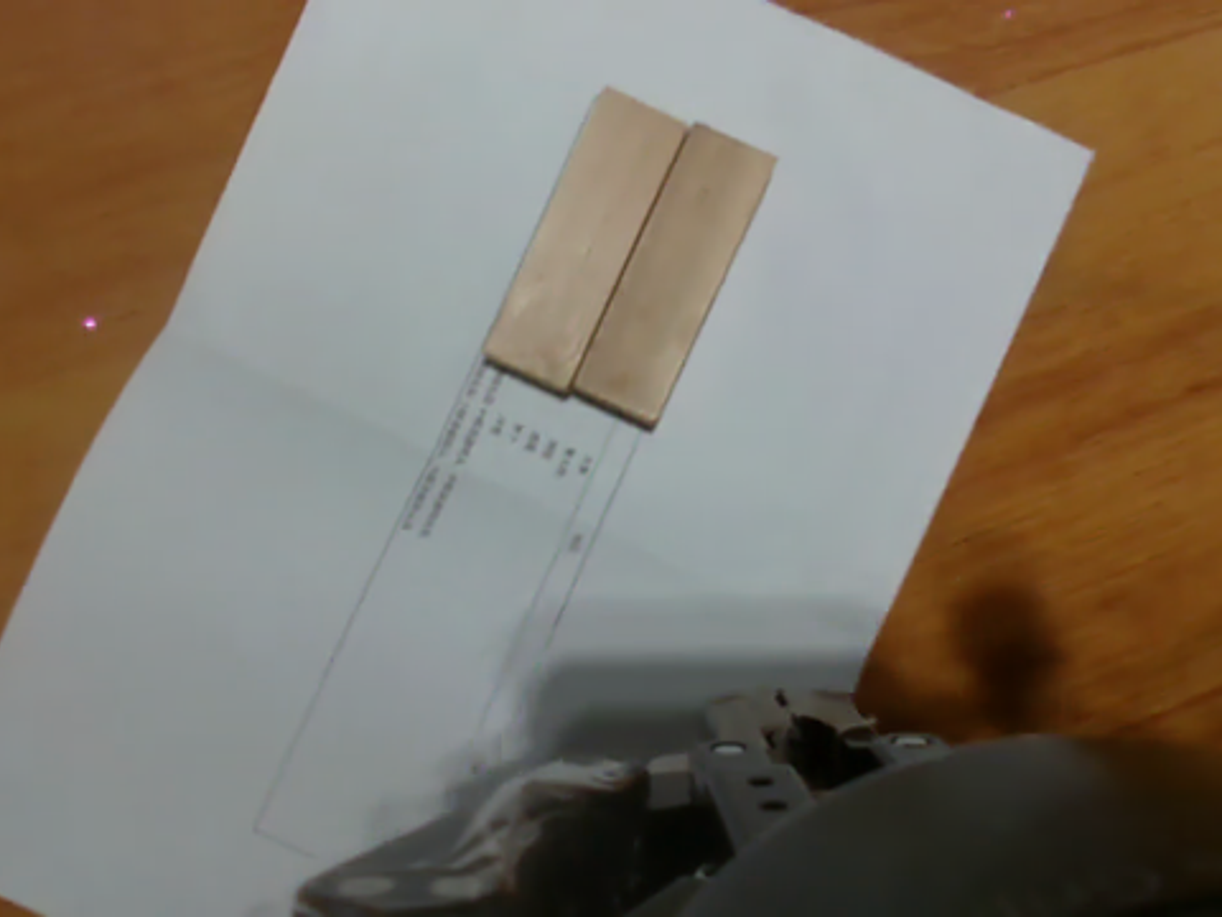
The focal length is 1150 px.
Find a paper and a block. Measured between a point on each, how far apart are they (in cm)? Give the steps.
Paper: at (339, 551), depth ≈ 31.3 cm
Block: at (627, 143), depth ≈ 30.0 cm
Offset in the image plane ≈ 13.2 cm
Depth offset = 31.3 - 30.0 = 1.3 cm
Distance = sqrt(offset in the image plane^2 + depth offset^2) = sqrt(13.2^2 + 1.3^2) = 13.3 cm
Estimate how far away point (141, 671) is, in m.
0.31
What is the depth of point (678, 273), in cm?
30.0
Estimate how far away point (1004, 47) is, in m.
0.32
